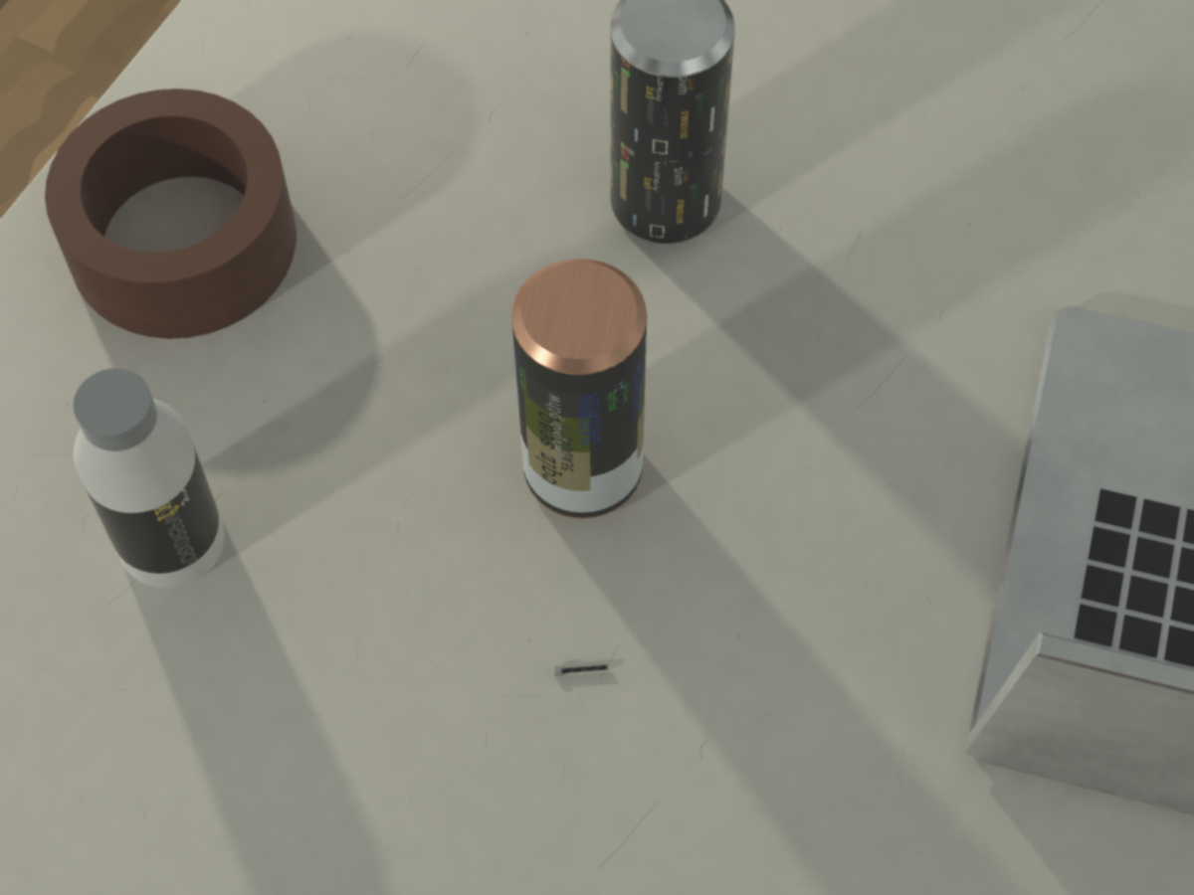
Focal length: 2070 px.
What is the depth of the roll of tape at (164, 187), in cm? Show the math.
True size ≈ 11.8 cm
Opposite edges: (133, 95), (212, 331)
Apparent size = √((212 - 133)² + (331 - 95)²) = 249 px
Depth = focal length × true size / apparent size = 2070 × 11.8 / 249 = 98.1 cm
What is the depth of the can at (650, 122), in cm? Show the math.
True size ≈ 5.2 cm
Opposite edges: (610, 122), (726, 122)
Apparent size = 726 - 610 = 116 px
Depth = focal length × true size / apparent size = 2070 × 5.2 / 116 = 92.8 cm
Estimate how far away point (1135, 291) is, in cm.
96.8
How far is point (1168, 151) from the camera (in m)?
1.006
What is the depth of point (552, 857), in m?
0.840
